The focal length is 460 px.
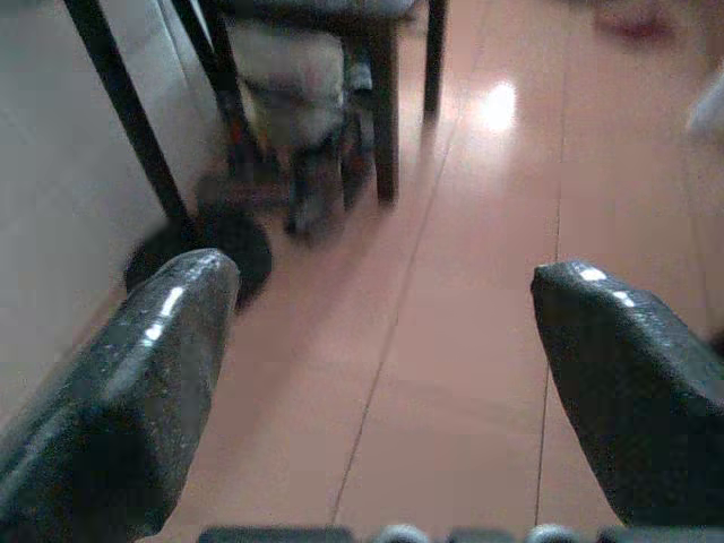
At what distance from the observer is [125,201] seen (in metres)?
0.871

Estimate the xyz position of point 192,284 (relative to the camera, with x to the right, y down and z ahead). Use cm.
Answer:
(-2.9, 0.3, 8.1)

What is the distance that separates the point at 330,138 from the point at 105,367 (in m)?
0.843

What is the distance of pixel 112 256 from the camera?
0.874m

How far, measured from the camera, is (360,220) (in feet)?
3.253

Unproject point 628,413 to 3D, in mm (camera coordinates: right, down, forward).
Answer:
(41, 23, 71)

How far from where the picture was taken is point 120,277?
90.8 centimetres

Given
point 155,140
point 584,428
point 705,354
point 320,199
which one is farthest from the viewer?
point 320,199

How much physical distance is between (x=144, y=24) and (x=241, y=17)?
0.184 meters

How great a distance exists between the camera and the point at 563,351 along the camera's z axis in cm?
9.0

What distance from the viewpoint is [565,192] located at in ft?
3.289

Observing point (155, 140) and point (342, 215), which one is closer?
point (155, 140)

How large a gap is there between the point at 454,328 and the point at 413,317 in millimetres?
75

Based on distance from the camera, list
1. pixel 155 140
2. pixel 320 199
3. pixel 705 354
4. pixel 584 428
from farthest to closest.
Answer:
pixel 320 199
pixel 155 140
pixel 584 428
pixel 705 354

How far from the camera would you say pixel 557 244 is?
3.003ft

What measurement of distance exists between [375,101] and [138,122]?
1.297ft

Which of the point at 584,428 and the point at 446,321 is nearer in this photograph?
the point at 584,428

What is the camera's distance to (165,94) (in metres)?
0.905

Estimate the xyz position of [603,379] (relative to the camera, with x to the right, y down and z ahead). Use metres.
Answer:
(0.040, 0.019, 0.076)

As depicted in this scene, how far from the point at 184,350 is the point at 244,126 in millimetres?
1017

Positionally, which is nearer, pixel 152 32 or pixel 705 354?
pixel 705 354

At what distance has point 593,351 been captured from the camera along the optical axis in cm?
7.8
